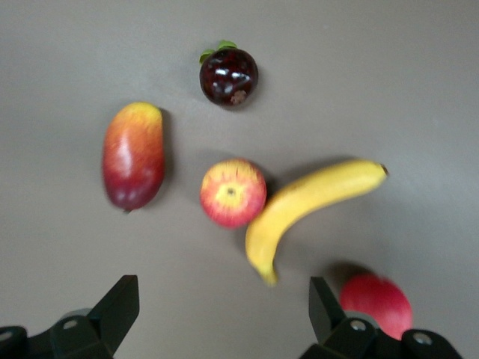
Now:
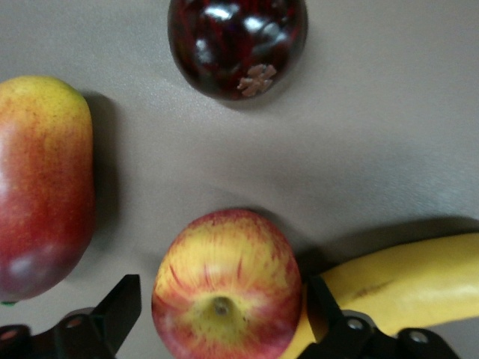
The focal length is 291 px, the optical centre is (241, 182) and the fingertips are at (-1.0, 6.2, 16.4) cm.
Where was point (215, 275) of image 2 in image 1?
[227, 176]
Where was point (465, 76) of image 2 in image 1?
[337, 87]
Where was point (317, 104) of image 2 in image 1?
[269, 105]
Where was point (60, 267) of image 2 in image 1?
[152, 191]
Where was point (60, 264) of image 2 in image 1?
[152, 189]
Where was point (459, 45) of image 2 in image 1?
[333, 73]
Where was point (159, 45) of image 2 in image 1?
[190, 83]
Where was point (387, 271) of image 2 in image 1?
[305, 179]
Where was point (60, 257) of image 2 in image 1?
[152, 185]
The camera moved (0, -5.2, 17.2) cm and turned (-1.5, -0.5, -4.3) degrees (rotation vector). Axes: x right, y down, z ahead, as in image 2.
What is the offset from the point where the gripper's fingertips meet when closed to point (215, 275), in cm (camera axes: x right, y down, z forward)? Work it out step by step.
Same point in image 1: (227, 176)
Lens distortion: small
Corrected for the turn = (227, 176) rotated by (1.5, 0.5, 4.3) degrees = (230, 167)
Shift in y = 167 - 275 = -108 px
Pixels from centre = 167 - 182 = -15 px
Depth = (focal length × move down - pixels from centre × move ahead) / shift = (291 × (-5.2) - (-15) × 17.2) / (-108) = (-1513.2 - (-258)) / (-108) = -1255.2 / (-108) = 11.6 cm
Right of the camera = (x - centre x) × depth / focal length = (215 - 241) × 11.6 / 291 = -1.0 cm
Down from the camera = (y - centre y) × depth / focal length = (275 - 182) × 11.6 / 291 = 3.7 cm
From the fingertips = (right, down, depth) - fingertips = (-1.0, 3.7, 11.6) - (-1.0, 6.2, 16.4) = (0.0, -2.5, -4.8) cm
Would the fingertips close on that exact spot? no
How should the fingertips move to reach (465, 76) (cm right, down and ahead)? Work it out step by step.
Same point in image 1: (337, 87)
Lens distortion: small
Corrected for the turn = (337, 87) rotated by (1.5, 0.5, 4.3) degrees = (348, 86)
Shift in x = 348 - 465 = -117 px
Pixels from centre = 348 - 241 = 107 px
Depth = (focal length × move right - pixels from centre × move ahead) / shift = (291 × 0 - 107 × 17.2) / (-117) = (0 - 1840.4) / (-117) = -1840.4 / (-117) = 15.7 cm
Right of the camera = (x - centre x) × depth / focal length = (465 - 241) × 15.7 / 291 = 12.1 cm
Down from the camera = (y - centre y) × depth / focal length = (76 - 182) × 15.7 / 291 = -5.7 cm
From the fingertips = (right, down, depth) - fingertips = (12.1, -5.7, 15.7) - (-1.0, 6.2, 16.4) = (13.1, -11.9, -0.7) cm
Would the fingertips close on that exact spot? no
